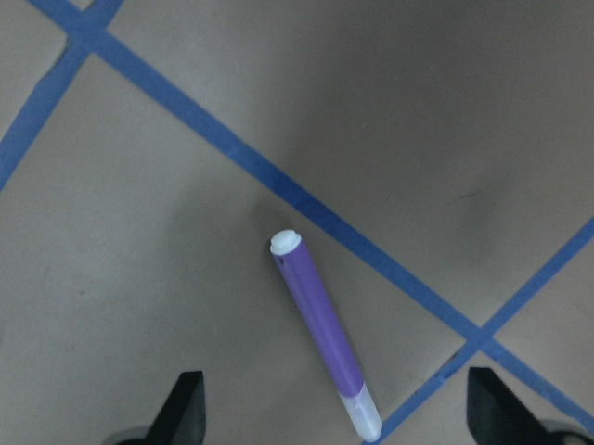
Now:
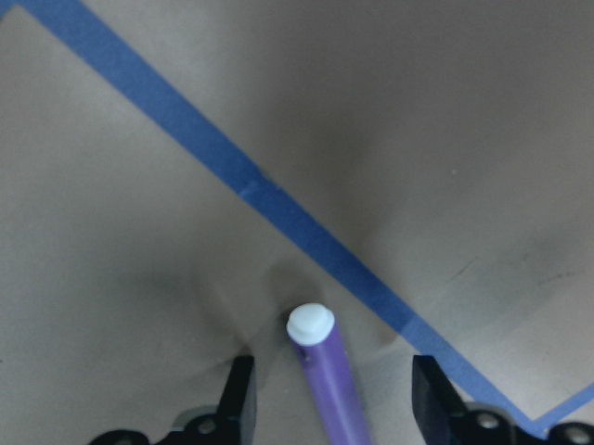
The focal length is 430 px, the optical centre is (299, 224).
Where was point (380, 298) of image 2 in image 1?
[334, 224]
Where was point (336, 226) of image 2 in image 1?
[294, 172]
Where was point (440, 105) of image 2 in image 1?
[345, 83]
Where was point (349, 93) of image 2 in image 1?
[286, 81]
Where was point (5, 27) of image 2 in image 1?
[84, 65]
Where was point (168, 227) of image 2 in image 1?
[184, 182]
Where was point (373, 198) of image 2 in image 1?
[315, 150]
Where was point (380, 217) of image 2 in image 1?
[322, 163]
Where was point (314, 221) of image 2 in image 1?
[278, 169]
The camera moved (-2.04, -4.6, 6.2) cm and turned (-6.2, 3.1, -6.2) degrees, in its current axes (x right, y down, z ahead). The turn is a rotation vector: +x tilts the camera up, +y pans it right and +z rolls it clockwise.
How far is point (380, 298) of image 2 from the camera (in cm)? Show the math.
Match in image 1: (334, 224)
Lens distortion: small
Corrected for the turn = (334, 224) rotated by (6.2, -3.1, 6.2) degrees = (313, 180)
Parallax in y = 180 − 298 = -118 px
Pixels from centre = 180 − 224 = -44 px
Depth = (focal length × move down − pixels from centre × move ahead) ÷ parallax = (430 × (-4.6) − (-44) × 6.2) ÷ (-118) = (-1978 − (-272.8)) ÷ (-118) = -1705.2 ÷ (-118) = 14.5 cm
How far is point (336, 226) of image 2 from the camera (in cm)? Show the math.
Match in image 1: (294, 172)
Lens distortion: small
Corrected for the turn = (294, 172) rotated by (6.2, -3.1, 6.2) degrees = (279, 122)
Parallax in y = 122 − 226 = -104 px
Pixels from centre = 122 − 224 = -102 px
Depth = (focal length × move down − pixels from centre × move ahead) ÷ parallax = (430 × (-4.6) − (-102) × 6.2) ÷ (-104) = (-1978 − (-632.4)) ÷ (-104) = -1345.6 ÷ (-104) = 12.9 cm
